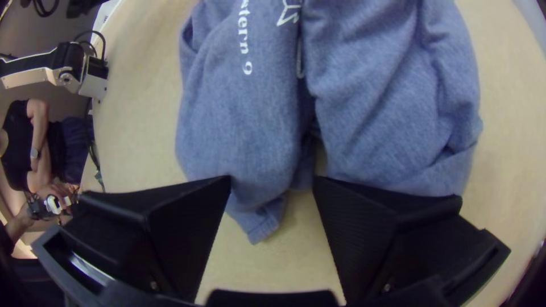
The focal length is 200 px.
- depth order the spot at pixel (327,282) vs the spot at pixel (421,19) - farther: the spot at pixel (327,282)
- the spot at pixel (416,97) depth: 2.7 inches
- the spot at pixel (280,254) observed depth: 5.5 inches
- the spot at pixel (235,100) camera distance: 3.8 inches
- measured depth of the spot at pixel (233,69): 3.8 inches
